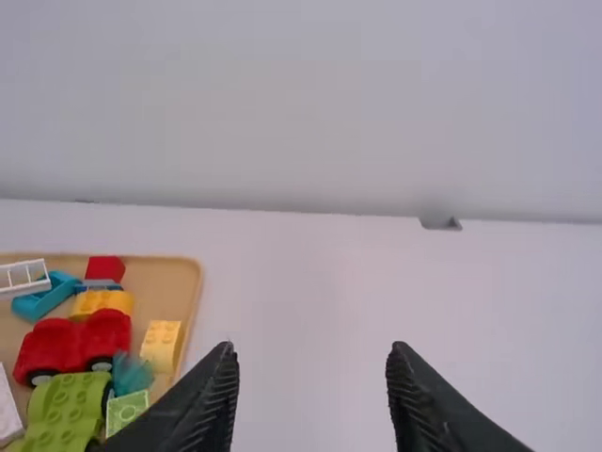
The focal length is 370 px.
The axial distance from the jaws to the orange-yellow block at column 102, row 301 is 25 centimeters.
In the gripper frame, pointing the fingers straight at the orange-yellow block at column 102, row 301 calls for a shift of 22 centimeters left and 17 centimeters down.
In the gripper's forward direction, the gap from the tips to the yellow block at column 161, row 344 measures 20 centimeters.
